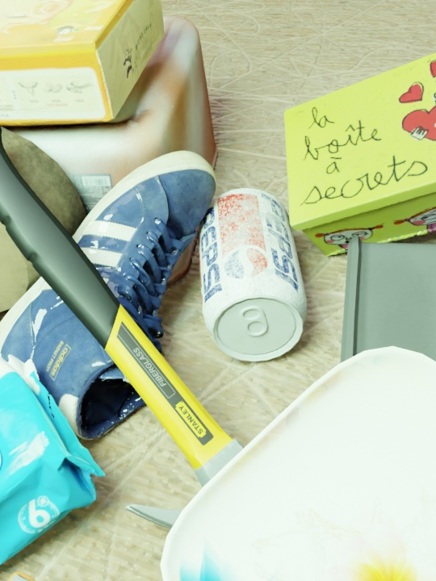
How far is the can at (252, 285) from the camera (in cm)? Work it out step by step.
Opposite edges: (247, 188), (258, 362)
Real span ≈ 13.9 cm
Span in pixels = √((258 − 247)² + (362 − 188)²) = 174 px
Focal length ≈ 740 px
Distance from the camera = focal length × real span / span in pixels = 740 × 13.9 / 174 = 59.1 cm
